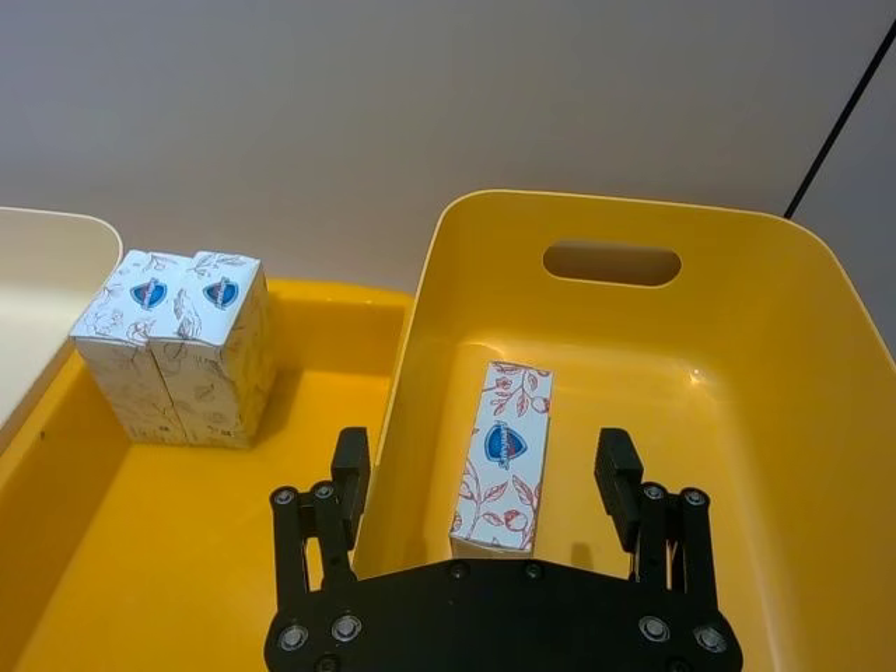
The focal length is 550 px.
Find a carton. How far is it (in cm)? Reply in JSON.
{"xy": [507, 420], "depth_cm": 26.9}
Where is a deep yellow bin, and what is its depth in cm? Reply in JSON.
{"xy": [784, 420], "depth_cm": 29.3}
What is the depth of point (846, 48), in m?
0.236
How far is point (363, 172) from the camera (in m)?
0.321
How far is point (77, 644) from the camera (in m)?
0.257
